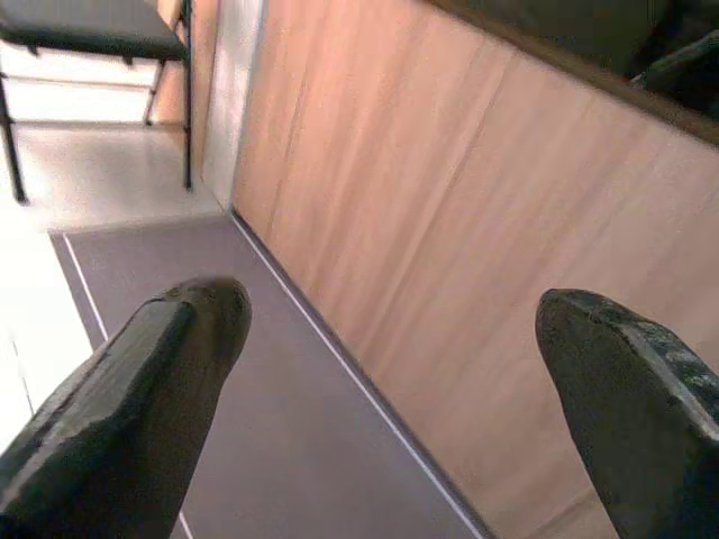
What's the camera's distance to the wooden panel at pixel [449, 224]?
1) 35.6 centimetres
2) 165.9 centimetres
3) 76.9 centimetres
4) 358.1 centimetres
3

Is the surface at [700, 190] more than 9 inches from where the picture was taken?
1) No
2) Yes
2

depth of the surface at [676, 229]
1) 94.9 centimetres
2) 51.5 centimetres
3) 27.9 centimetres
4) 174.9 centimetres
2

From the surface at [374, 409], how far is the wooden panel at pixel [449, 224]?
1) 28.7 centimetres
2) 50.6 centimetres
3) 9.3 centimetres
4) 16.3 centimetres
2

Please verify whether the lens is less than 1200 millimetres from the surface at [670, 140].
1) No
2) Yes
2

